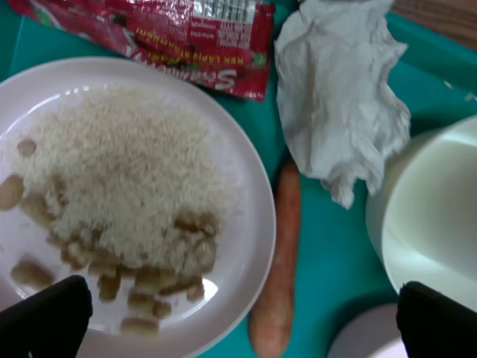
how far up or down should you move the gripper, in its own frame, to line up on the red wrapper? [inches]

up 2.5 in

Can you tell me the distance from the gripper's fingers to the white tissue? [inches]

~4.1 in

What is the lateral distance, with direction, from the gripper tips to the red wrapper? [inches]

left 0.9 in

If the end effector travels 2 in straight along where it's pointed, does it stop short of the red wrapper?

yep

